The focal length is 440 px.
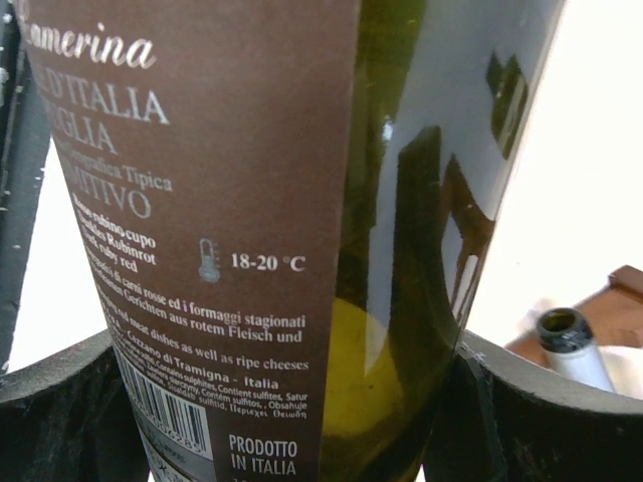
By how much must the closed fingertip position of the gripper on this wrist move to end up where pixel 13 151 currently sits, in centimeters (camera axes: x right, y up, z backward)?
(-12.9, 6.2, -4.1)

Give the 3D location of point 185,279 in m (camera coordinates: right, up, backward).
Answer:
(-0.016, -0.005, -0.051)

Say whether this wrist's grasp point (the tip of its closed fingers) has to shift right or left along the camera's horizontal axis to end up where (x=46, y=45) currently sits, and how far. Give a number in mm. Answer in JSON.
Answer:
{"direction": "left", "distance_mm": 19}

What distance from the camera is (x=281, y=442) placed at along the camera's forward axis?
0.209ft

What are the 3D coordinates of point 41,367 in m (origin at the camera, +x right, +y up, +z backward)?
(-0.056, -0.025, -0.083)

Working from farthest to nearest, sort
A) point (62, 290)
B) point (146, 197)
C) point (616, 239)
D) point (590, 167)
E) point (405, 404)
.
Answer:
point (616, 239)
point (590, 167)
point (62, 290)
point (405, 404)
point (146, 197)

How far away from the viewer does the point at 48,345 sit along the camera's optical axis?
0.718 feet

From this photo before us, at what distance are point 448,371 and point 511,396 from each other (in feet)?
0.060

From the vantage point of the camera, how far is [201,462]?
0.071 metres

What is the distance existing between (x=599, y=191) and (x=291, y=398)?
27.6 centimetres

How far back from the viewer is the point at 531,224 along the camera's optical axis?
26.5cm

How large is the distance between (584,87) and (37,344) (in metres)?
0.322

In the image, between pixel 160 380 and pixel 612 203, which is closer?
pixel 160 380

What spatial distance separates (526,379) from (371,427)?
32mm

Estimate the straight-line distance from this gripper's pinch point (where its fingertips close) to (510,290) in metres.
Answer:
0.185

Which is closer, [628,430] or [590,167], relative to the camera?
[628,430]

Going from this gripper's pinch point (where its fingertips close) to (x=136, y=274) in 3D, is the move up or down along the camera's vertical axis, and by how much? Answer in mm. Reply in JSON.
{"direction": "up", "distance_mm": 17}

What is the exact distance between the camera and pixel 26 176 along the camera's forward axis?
19.4 cm

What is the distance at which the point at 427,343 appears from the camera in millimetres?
71

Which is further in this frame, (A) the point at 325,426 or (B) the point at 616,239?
(B) the point at 616,239

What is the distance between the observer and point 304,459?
66 mm

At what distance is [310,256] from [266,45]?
0.88 inches

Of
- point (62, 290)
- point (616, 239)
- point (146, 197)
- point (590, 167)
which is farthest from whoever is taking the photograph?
point (616, 239)

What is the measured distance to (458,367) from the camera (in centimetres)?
9.4

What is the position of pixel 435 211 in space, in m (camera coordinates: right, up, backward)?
(0.014, 0.004, -0.056)

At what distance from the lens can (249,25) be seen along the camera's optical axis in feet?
0.125

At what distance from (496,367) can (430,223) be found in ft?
0.153
